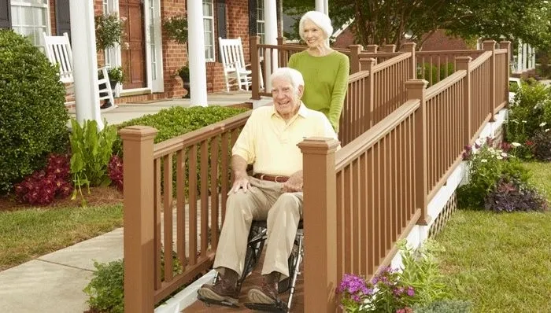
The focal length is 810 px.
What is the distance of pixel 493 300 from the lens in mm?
4992

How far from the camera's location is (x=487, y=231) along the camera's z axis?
6.93 metres

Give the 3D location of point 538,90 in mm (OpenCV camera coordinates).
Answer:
(3907, -975, 11961)

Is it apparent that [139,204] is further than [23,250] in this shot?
No

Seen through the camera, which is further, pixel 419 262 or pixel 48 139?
pixel 48 139

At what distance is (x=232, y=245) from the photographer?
14.1ft

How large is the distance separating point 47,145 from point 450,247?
3950mm

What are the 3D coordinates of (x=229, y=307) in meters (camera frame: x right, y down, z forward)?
(-0.25, 0.82, 4.36)

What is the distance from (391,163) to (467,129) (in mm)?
3591

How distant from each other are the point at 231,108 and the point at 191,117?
1.00 m

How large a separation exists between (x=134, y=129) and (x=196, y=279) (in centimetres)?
141

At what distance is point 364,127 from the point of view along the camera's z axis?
775 cm

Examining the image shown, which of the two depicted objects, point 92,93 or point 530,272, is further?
point 92,93

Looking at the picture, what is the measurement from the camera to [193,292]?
14.7 feet

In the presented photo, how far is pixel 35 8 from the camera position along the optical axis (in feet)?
37.8

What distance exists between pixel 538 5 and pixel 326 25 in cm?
1394

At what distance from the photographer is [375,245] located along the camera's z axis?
4453 mm

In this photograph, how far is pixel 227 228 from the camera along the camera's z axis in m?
4.33

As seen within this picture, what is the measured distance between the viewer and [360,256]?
4.06 metres

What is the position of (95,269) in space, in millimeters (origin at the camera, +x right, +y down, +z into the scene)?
(-1199, 753, 5375)

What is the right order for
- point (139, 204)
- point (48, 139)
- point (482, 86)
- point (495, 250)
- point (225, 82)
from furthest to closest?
point (225, 82), point (482, 86), point (48, 139), point (495, 250), point (139, 204)

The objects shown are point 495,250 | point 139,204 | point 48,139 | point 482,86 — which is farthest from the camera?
point 482,86

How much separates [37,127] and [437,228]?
3800mm
